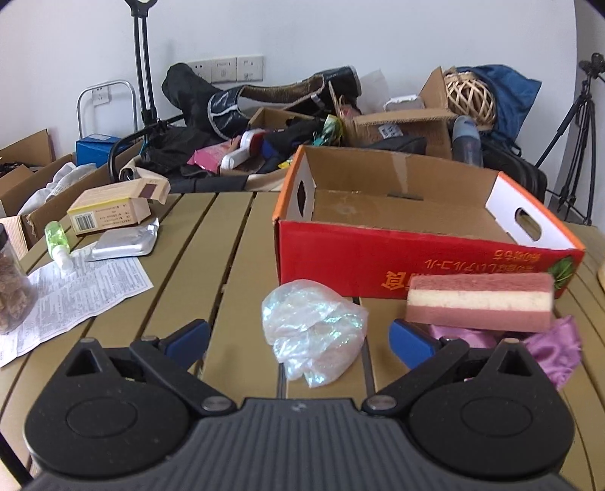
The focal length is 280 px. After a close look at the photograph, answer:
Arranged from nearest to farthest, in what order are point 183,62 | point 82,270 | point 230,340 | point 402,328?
point 402,328 → point 230,340 → point 82,270 → point 183,62

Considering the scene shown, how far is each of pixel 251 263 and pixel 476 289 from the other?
0.21 meters

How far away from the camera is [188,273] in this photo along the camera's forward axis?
0.27m

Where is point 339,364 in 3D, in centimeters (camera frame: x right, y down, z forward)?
(2.3, 6.7, 15.7)

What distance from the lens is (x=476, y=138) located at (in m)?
0.52

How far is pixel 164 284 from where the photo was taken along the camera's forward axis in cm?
25.8

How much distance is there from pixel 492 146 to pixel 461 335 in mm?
572

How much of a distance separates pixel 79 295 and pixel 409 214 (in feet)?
1.40

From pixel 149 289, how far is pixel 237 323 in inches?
4.06

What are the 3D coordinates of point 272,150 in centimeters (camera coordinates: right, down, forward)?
(-5.5, -20.4, 54.3)

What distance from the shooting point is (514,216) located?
1.084 feet

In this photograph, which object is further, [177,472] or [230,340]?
[230,340]

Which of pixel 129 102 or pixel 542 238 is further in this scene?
pixel 129 102

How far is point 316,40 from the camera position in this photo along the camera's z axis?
0.72m

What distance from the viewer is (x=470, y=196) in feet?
1.33

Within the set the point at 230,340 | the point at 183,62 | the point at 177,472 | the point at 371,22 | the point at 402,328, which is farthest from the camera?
the point at 183,62

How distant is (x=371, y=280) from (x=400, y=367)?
0.252 feet

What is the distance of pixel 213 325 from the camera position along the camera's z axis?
0.733 ft

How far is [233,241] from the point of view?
31.7 centimetres

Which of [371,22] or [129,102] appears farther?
[129,102]

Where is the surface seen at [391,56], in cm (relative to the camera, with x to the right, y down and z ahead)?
(30.4, -65.1, 73.8)

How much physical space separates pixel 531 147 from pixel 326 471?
136.2cm

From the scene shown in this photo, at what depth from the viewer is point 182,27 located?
2.194ft
